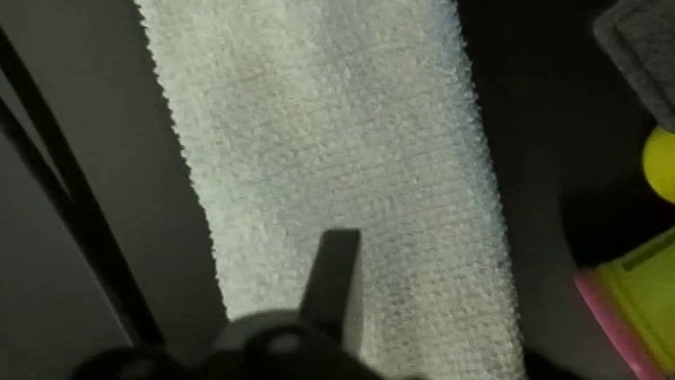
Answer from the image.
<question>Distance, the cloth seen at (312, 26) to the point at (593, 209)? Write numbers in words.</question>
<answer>thirteen centimetres</answer>
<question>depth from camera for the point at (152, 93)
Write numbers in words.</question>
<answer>thirty-two centimetres</answer>
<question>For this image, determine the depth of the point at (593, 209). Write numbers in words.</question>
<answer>thirty-one centimetres</answer>
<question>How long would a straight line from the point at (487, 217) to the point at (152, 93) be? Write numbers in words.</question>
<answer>fourteen centimetres</answer>
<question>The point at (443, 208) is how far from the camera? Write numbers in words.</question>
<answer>twenty-eight centimetres</answer>
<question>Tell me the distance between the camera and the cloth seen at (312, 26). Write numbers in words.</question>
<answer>twenty-seven centimetres</answer>
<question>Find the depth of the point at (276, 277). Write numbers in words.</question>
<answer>thirty-one centimetres</answer>
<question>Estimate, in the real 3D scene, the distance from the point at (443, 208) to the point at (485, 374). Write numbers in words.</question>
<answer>six centimetres</answer>
